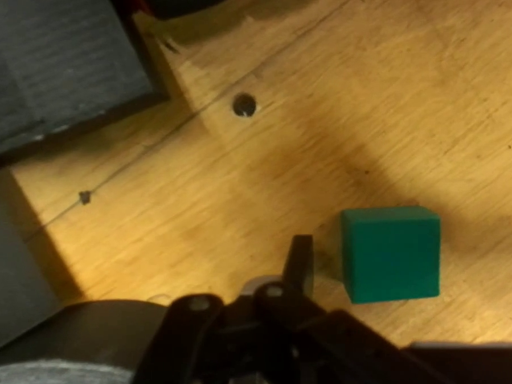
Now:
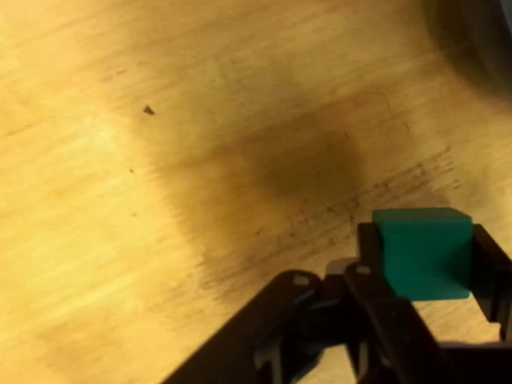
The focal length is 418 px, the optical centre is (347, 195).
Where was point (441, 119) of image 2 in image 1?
out of view
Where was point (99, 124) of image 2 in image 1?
out of view
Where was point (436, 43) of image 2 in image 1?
out of view
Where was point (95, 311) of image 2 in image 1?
out of view
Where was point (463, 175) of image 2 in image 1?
out of view
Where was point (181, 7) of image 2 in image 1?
out of view
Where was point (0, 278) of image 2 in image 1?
out of view
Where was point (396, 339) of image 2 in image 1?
on the gripper
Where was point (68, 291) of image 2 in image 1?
out of view
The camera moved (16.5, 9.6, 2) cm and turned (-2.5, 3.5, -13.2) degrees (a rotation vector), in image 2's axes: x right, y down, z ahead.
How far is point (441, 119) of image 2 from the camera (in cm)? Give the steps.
Same point in image 1: out of view, so can't triangulate
Estimated depth ≈ 20.3 cm
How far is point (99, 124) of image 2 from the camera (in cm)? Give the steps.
Same point in image 1: out of view, so can't triangulate
Estimated depth ≈ 17.9 cm
